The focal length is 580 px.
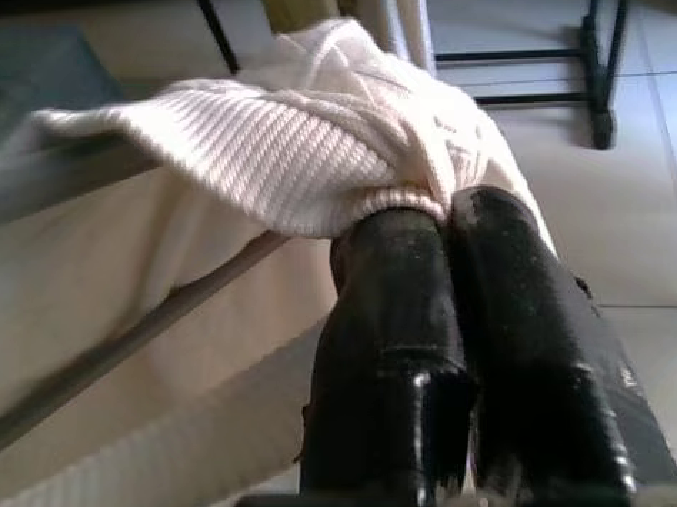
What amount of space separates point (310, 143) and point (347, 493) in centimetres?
4.6

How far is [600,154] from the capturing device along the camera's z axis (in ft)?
3.249

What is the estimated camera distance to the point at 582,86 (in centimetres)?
110.3

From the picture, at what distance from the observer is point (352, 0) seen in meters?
0.857

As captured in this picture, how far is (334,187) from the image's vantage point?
0.080 m

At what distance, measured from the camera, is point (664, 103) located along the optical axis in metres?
1.032

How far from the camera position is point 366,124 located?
0.268 feet

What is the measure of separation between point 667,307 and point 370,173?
2.875ft

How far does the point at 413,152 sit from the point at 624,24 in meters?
0.956

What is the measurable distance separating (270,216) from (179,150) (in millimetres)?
17

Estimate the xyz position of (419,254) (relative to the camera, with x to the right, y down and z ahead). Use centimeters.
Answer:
(1.0, 0.0, 7.0)

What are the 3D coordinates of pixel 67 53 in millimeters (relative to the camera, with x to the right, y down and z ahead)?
(-460, -341, 1015)

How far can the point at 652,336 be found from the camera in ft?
2.594

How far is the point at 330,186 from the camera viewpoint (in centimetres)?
8.0

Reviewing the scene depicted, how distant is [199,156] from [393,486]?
5.1 cm

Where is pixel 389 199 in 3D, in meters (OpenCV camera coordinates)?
(0.007, -0.007, 0.078)

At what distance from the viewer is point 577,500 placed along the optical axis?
63 mm
